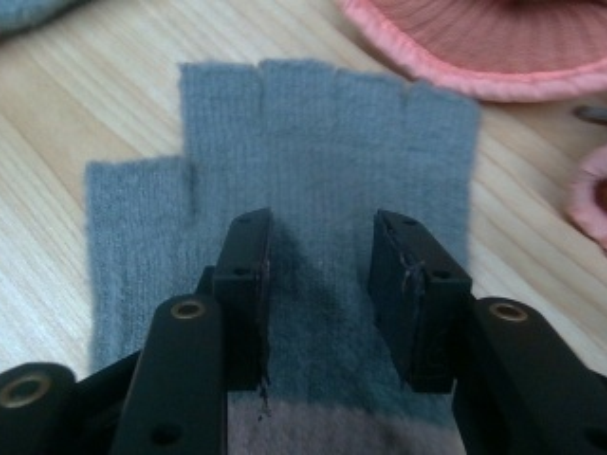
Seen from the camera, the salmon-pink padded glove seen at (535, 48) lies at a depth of 12.3 cm.
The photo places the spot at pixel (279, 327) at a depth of 9.4 cm.
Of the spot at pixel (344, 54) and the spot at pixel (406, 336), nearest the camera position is the spot at pixel (406, 336).
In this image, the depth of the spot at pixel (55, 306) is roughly 10.9 cm.
